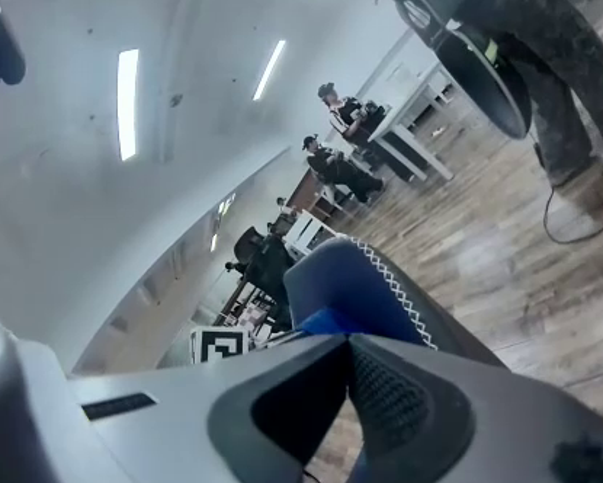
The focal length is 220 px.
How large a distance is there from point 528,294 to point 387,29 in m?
5.118

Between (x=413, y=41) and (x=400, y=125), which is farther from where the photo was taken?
(x=413, y=41)

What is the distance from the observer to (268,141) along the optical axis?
16.665ft

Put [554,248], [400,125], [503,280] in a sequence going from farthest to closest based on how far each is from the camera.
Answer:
[400,125], [503,280], [554,248]

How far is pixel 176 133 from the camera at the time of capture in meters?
3.485

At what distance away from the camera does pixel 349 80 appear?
159.17 inches

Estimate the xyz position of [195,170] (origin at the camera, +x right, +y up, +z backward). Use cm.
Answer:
(-200.3, 126.1, -390.1)

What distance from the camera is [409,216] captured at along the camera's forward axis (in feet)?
6.409

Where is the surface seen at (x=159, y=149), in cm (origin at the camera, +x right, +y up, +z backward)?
(-252.6, 151.9, -343.4)

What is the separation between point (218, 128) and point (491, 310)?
5281 millimetres

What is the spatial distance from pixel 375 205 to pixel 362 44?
3533 millimetres

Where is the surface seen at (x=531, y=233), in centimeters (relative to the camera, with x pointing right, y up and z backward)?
(103.7, 1.8, -66.1)

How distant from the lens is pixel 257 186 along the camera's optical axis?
5614 mm

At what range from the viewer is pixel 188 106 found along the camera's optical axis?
10.717 feet

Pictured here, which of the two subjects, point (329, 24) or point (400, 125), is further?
point (329, 24)

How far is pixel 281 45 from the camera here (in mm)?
2965

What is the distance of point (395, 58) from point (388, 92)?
11.064ft

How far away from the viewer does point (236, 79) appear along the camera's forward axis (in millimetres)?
3637

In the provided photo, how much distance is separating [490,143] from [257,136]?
486.9cm

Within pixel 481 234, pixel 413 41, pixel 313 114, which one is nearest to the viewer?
pixel 481 234

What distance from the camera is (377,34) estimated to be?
3.141 m

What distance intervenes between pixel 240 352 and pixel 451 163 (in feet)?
7.538

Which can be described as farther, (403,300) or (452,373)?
(403,300)
